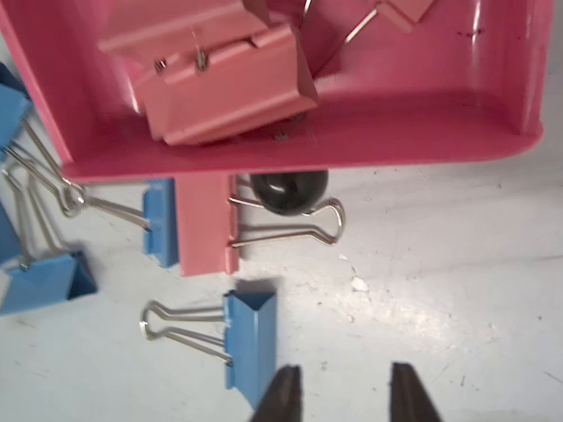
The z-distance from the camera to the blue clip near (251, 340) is 202 mm.
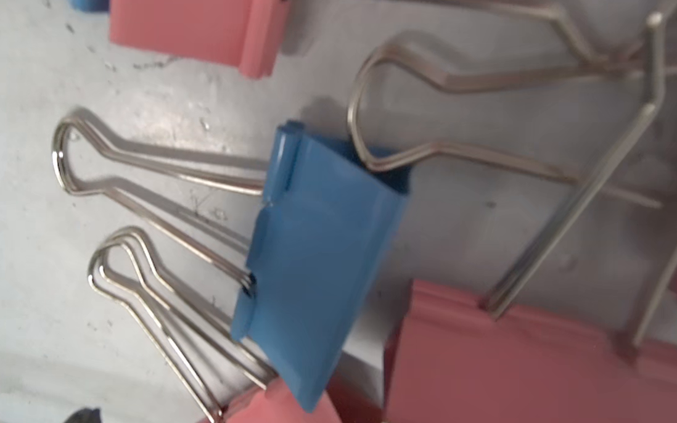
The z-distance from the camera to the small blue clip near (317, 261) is 77 mm.
